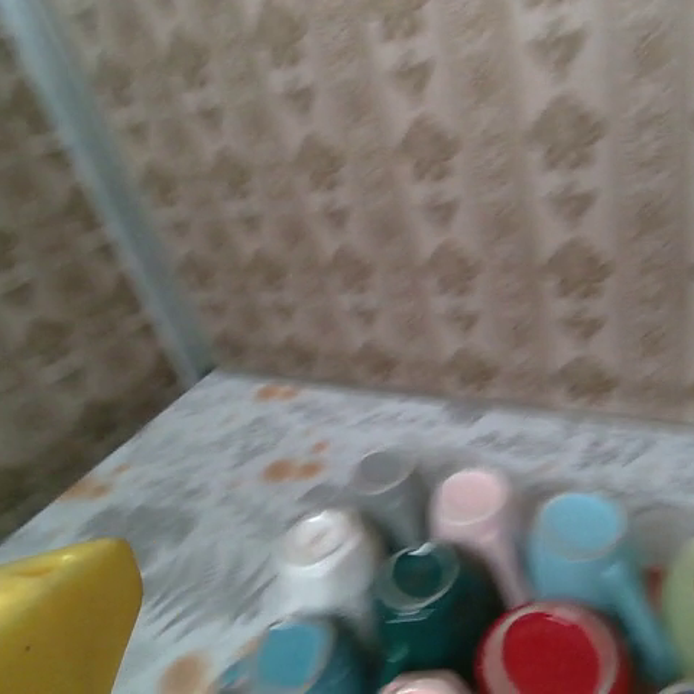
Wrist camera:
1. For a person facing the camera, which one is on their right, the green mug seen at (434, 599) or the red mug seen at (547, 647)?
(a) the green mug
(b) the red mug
a
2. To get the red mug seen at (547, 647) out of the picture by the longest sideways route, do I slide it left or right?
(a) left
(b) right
a
